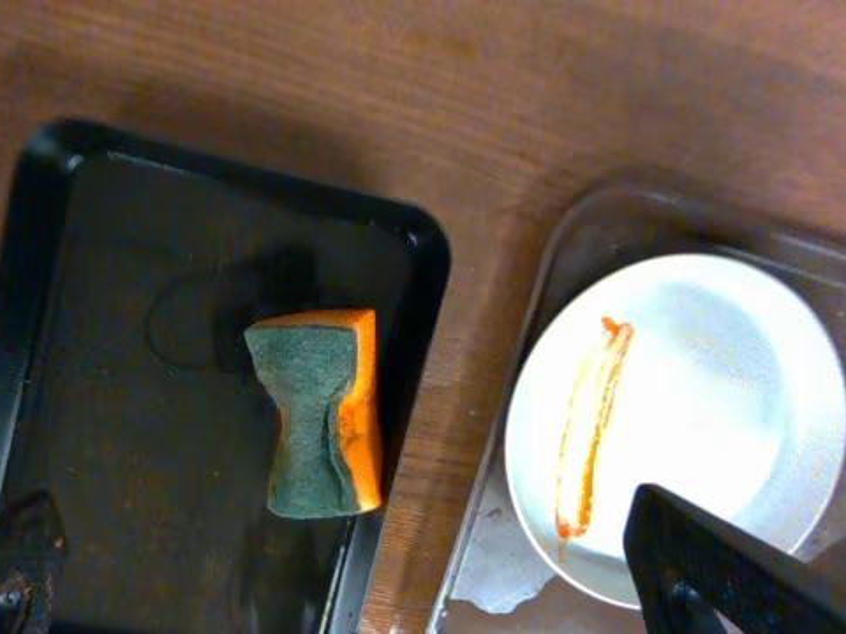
**What's the distance from my viewpoint to the plate @ 682,361 in cm? Number only.**
31.2

**Operator question: is the plate @ 682,361 to the gripper's left in this view? True or false?**
false

